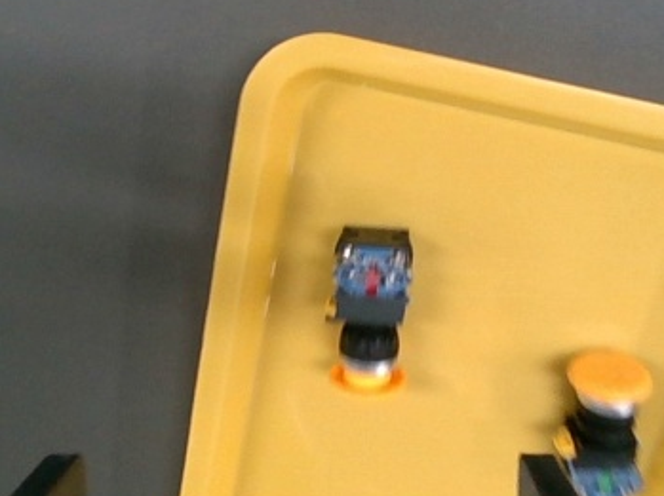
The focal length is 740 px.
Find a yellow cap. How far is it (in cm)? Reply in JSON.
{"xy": [604, 375], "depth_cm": 35.0}
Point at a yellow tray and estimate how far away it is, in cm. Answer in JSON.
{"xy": [579, 219], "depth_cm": 35.1}
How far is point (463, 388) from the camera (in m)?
0.385
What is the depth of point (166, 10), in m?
0.341
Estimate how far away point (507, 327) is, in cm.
37.2
